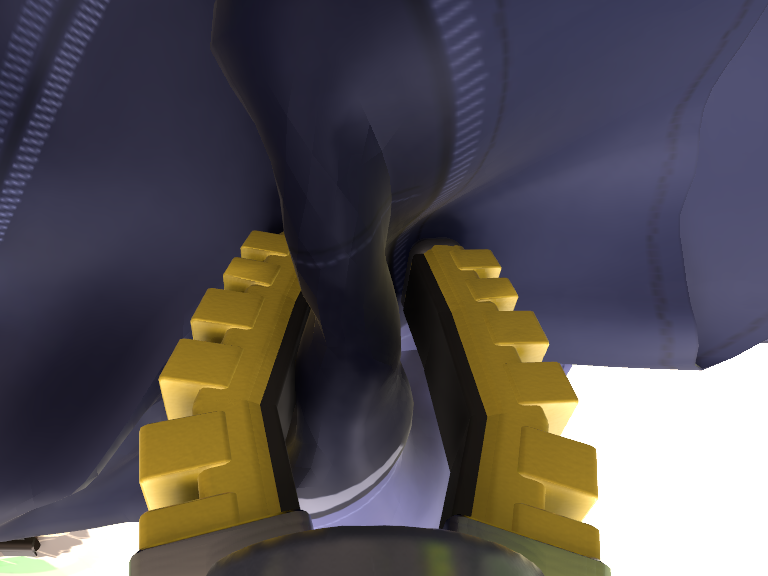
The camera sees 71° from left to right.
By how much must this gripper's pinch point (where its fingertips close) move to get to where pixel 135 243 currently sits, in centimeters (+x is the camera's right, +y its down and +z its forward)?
(-5.6, -1.5, 0.6)

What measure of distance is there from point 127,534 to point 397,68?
9.63 inches

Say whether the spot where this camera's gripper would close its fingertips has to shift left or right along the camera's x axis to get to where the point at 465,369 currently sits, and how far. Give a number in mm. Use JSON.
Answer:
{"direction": "right", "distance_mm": 18}

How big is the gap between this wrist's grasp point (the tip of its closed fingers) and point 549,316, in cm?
5.0

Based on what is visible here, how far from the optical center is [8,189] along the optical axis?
110 millimetres

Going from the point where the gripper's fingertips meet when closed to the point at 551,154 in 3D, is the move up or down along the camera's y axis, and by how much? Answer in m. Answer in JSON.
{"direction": "up", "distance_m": 0.032}

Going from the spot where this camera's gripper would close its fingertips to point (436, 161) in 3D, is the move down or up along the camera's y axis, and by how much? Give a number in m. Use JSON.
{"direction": "up", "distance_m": 0.025}

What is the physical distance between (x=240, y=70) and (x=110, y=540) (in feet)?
0.799

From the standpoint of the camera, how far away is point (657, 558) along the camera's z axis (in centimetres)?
26.6

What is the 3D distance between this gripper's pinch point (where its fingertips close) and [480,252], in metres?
0.029

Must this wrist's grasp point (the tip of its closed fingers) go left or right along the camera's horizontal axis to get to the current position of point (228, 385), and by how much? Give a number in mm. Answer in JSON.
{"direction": "left", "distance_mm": 22}

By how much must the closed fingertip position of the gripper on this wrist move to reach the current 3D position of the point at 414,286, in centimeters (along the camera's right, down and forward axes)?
(1.0, -0.5, 0.3)

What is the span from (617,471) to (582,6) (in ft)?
0.632

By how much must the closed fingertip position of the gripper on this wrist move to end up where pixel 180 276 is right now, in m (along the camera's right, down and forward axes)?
(-0.047, -0.008, 0.011)

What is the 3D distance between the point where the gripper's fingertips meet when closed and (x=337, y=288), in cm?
4.2

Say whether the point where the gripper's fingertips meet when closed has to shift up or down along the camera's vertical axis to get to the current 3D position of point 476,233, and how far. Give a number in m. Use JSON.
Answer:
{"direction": "up", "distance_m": 0.018}

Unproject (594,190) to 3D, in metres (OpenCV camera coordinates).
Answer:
(0.048, -0.022, 0.121)

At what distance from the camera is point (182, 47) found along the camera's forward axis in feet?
0.331

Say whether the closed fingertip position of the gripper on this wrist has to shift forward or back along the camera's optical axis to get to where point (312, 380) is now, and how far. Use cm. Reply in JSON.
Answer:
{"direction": "back", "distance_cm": 2.8}

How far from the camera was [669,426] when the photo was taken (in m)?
0.194
